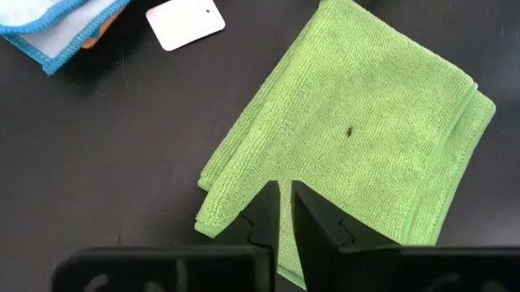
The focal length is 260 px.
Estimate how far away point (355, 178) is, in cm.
19.4
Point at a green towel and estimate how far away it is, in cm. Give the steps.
Position in the image: (361, 122)
Endpoints: (252, 101), (442, 221)
Span in the image = √((442 − 252)² + (221 − 101)²) = 225 px
Actual span ≈ 17.4 cm
Depth = focal length × actual span / span in the image = 260 × 17.4 / 225 = 20.1 cm
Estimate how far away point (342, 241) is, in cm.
6.0
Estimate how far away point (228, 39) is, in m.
0.20
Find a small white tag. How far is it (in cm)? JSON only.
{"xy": [184, 20], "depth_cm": 19.7}
